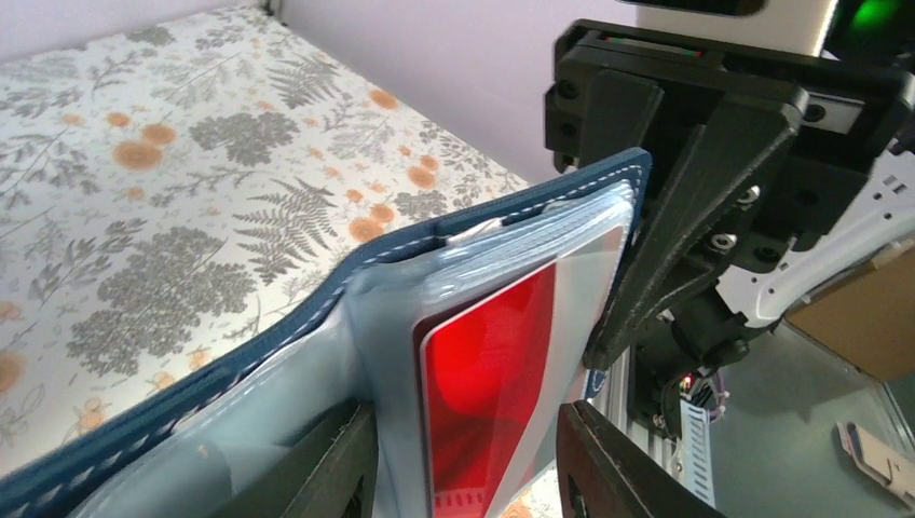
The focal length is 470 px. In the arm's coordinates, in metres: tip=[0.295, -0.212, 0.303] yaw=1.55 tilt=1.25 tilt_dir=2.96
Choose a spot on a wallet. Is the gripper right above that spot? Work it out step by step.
Wallet: at (449, 261)
Where the gripper would land: (467, 427)
Gap right in the picture ≈ -0.017 m
Gap up in the picture ≈ 0.013 m
Picture right, in the arm's axes = (cos(yaw), sin(yaw)) = (cos(1.55), sin(1.55)) = (0.021, 1.000)
Picture up, in the arm's axes = (-sin(yaw), cos(yaw)) = (-1.000, 0.021)
Move = gap right × picture right + gap up × picture up = -0.017 × (0.021, 1.000) + 0.013 × (-1.000, 0.021) = (-0.013, -0.017) m
New position = tip + move = (0.295, -0.212) + (-0.013, -0.017) = (0.282, -0.229) m
Distance to move = √((-0.013)² + (-0.017)²) = 0.021 m
Lined up (within 0.02 m)? 0.021 ≥ 0.02, so no
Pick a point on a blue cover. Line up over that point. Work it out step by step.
Blue cover: at (42, 490)
Where the gripper would land: (467, 427)
Gap right in the picture ≈ -0.060 m
Gap up in the picture ≈ -0.024 m
Picture right, in the arm's axes = (cos(yaw), sin(yaw)) = (cos(1.55), sin(1.55)) = (0.021, 1.000)
Picture up, in the arm's axes = (-sin(yaw), cos(yaw)) = (-1.000, 0.021)
Move = gap right × picture right + gap up × picture up = -0.060 × (0.021, 1.000) + (-0.024) × (-1.000, 0.021) = (0.023, -0.061) m
New position = tip + move = (0.295, -0.212) + (0.023, -0.061) = (0.318, -0.273) m
Distance to move = √(0.023² + (-0.061)²) = 0.065 m
Lined up to begin with (within 0.02 m)? 0.065 ≥ 0.02, so no
